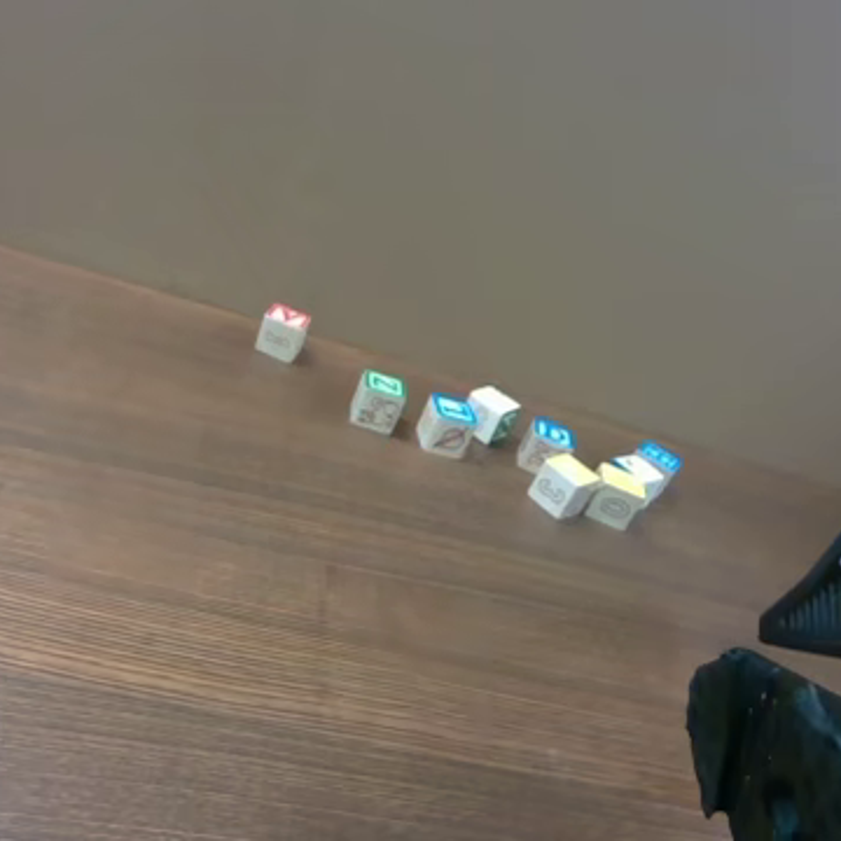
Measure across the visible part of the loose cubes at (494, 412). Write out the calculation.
Actual span ≈ 4.5 cm
Endpoints: (494, 386), (494, 445)
Span in the image = 445 − 386 = 59 px
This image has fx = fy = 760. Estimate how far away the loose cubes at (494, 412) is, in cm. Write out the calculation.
Distance = focal length × actual span ÷ span in the image = 760 × 4.5 ÷ 59 = 58.0 cm
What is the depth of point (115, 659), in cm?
29.7
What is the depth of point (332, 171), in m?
0.568
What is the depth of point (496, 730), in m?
0.332
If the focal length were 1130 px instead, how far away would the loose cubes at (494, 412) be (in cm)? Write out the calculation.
Distance = focal length × actual span ÷ span in the image = 1130 × 4.5 ÷ 59 = 86.2 cm
